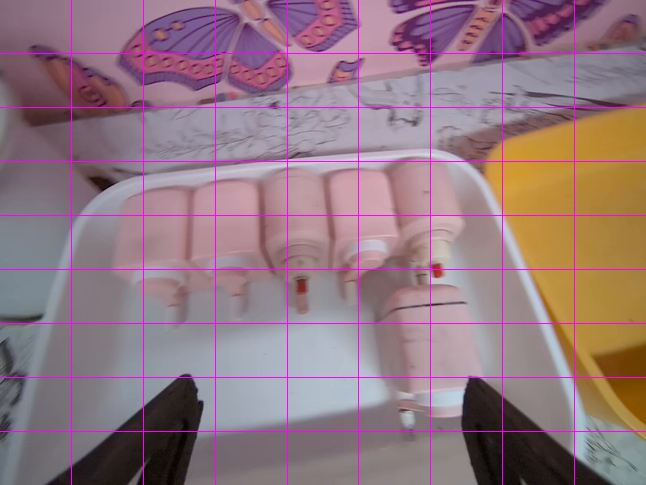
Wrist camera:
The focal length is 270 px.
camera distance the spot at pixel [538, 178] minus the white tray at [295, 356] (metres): 0.064
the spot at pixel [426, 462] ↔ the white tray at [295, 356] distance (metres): 0.131
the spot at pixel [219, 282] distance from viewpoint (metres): 0.216
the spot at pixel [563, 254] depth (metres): 0.283
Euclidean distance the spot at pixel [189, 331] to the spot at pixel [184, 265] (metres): 0.081
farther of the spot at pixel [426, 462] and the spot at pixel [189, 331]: spot at pixel [189, 331]
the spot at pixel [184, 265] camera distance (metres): 0.205
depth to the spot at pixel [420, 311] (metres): 0.188
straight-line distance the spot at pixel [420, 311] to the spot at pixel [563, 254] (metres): 0.214
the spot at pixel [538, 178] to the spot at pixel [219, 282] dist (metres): 0.362
